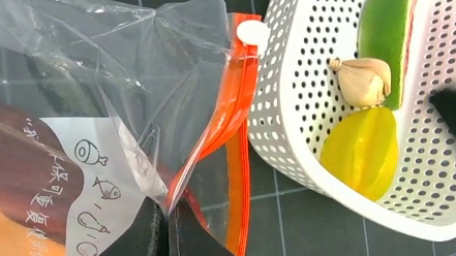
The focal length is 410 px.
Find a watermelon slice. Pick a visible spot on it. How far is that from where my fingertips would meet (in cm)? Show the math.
Where the fingertips would meet: pixel (167, 206), depth ~ 14.9 cm
Watermelon slice: pixel (386, 21), depth ~ 38.5 cm
Ahead = object depth - fingertip depth = 38.5 - 14.9 = 23.6 cm
Right of the fingertips ~ 20.4 cm
Down from the fingertips ~ -14.8 cm
Total distance = sqrt(ahead**2 + right**2 + down**2) = sqrt(23.6**2 + 20.4**2 + (-14.8)**2) = 34.5 cm
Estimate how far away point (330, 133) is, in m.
0.382
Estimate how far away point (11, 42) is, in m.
0.272
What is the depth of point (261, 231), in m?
0.350
